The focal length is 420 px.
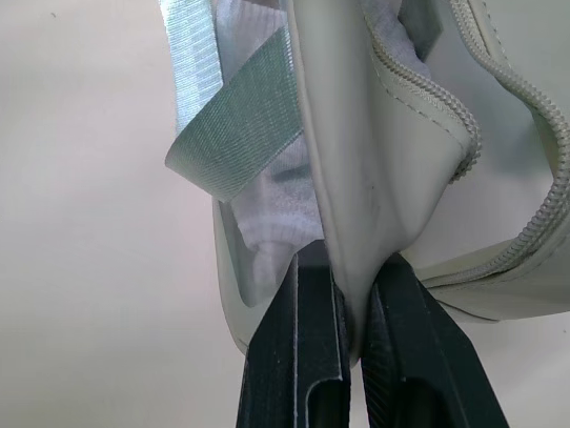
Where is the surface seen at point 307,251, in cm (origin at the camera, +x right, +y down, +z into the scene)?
(0.5, 0.8, 8.3)

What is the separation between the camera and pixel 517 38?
3.72 inches

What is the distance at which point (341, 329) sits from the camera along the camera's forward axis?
0.202ft

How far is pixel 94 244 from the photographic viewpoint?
20.9cm

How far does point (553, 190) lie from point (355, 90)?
4.3cm

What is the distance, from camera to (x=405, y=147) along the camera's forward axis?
0.083m

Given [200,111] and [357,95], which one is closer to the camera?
[357,95]

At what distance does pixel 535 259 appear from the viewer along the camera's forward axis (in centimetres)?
8.1

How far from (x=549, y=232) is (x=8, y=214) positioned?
0.229 m

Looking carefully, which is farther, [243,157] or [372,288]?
[243,157]

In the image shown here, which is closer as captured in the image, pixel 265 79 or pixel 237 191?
pixel 265 79

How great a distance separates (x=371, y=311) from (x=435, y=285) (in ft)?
0.121

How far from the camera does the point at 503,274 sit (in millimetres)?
85

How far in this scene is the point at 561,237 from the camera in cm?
7.9

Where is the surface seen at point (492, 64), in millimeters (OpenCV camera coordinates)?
(48, -34, 94)

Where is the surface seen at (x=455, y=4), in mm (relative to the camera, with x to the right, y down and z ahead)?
(42, -52, 101)

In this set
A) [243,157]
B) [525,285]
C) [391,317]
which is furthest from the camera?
[243,157]

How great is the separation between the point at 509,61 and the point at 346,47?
0.050m

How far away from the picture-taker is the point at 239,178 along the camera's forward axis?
0.417 ft

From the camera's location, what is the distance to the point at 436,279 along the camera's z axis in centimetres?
9.7

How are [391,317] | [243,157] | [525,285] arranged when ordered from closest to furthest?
[391,317]
[525,285]
[243,157]

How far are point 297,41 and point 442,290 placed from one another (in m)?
0.068

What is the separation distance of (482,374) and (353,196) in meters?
0.033
